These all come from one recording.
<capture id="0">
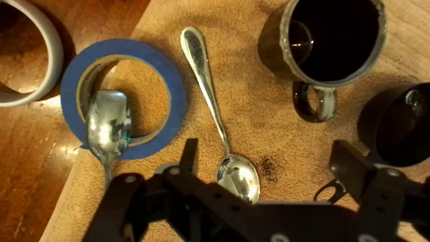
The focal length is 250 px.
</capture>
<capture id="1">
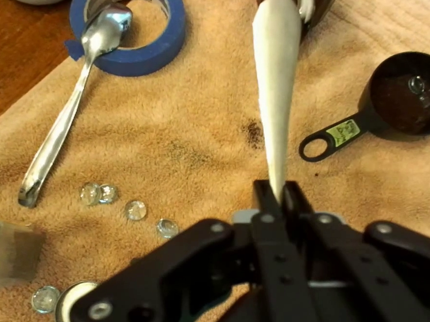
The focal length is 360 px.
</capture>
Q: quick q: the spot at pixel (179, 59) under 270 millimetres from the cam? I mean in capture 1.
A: no
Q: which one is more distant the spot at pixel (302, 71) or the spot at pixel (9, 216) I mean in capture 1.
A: the spot at pixel (302, 71)
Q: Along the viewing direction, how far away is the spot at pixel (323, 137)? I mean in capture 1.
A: 316 millimetres
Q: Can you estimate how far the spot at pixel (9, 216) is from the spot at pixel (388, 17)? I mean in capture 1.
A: 434 millimetres
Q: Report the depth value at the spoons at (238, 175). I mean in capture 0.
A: 262 millimetres
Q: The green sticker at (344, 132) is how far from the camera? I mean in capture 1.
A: 314 millimetres
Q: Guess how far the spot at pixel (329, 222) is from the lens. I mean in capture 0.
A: 87 millimetres
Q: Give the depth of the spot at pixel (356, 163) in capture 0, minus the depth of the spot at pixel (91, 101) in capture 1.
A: -203 millimetres
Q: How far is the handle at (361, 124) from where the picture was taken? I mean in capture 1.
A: 317 millimetres
